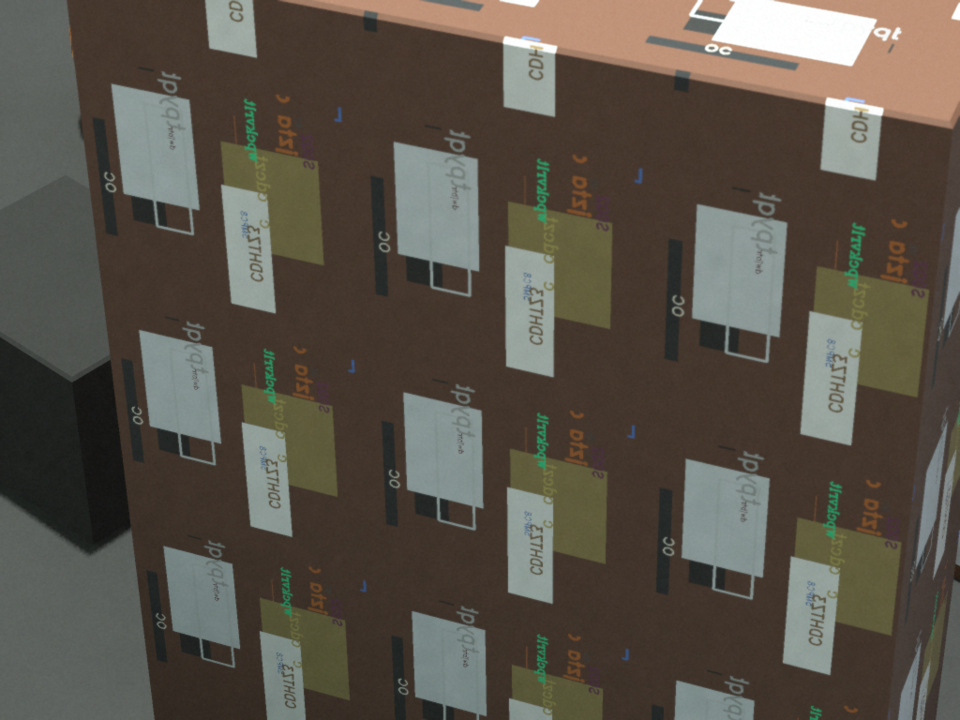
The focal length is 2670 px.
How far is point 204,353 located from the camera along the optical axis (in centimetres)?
51.6

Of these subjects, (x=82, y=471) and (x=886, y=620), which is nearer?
(x=886, y=620)

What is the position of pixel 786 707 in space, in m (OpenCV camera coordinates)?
(0.059, 0.067, 0.513)

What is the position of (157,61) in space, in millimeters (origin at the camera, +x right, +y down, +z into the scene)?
(-58, -53, 478)

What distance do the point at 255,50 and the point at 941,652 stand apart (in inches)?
8.02

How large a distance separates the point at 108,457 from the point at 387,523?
131 millimetres

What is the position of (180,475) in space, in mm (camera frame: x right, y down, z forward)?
(-60, 23, 539)

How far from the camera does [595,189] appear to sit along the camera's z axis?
18.04 inches

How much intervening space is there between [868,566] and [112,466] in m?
0.220

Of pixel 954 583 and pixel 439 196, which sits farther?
pixel 954 583

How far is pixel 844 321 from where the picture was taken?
0.455m

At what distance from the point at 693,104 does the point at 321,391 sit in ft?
0.352

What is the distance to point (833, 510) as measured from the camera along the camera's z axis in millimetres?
480

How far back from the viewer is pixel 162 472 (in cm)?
54.0

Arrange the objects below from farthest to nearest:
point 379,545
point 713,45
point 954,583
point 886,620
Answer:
1. point 954,583
2. point 379,545
3. point 886,620
4. point 713,45

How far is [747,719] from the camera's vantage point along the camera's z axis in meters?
0.519

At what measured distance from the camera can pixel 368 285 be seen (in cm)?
49.0

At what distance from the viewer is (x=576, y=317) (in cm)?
47.6

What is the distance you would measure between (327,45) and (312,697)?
16.2 cm

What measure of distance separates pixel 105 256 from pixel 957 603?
9.02 inches

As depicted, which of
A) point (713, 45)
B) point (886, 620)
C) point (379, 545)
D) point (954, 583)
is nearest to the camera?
point (713, 45)

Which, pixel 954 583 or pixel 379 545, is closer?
pixel 379 545

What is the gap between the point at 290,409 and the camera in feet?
1.694
